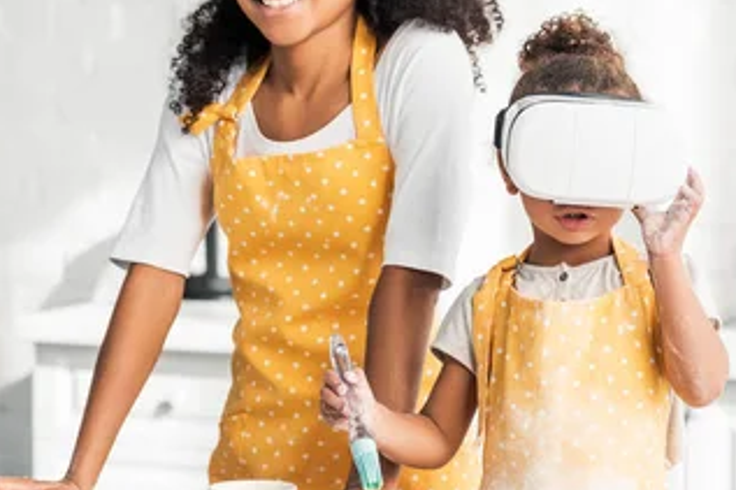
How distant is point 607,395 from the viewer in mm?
2336

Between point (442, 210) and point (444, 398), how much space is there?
224 mm

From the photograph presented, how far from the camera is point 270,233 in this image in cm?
262

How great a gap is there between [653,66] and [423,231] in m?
1.85

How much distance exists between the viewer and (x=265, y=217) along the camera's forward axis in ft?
8.58

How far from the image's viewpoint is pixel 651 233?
7.23ft

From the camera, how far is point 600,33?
255cm

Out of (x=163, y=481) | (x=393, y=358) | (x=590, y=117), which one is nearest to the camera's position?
(x=590, y=117)

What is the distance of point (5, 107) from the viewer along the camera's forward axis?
4.89 metres

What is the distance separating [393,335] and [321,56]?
34cm

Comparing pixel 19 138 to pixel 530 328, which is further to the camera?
pixel 19 138

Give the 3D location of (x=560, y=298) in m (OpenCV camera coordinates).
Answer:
(0.21, 0.06, 2.41)

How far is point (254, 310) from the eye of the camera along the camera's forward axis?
8.76 ft

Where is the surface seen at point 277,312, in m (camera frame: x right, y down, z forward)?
(-0.11, 0.08, 2.64)

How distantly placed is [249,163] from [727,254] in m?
1.84

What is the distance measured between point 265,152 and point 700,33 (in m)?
1.79

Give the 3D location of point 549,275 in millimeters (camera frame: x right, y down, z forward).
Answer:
(198, 33, 2427)

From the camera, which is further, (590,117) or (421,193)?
(421,193)

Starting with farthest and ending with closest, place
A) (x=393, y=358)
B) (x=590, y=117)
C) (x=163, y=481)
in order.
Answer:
(x=163, y=481) > (x=393, y=358) > (x=590, y=117)

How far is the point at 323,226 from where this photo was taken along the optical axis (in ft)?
8.56

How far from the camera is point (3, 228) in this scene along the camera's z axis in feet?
16.1

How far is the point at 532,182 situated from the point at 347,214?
51 centimetres

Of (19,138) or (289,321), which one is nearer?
(289,321)
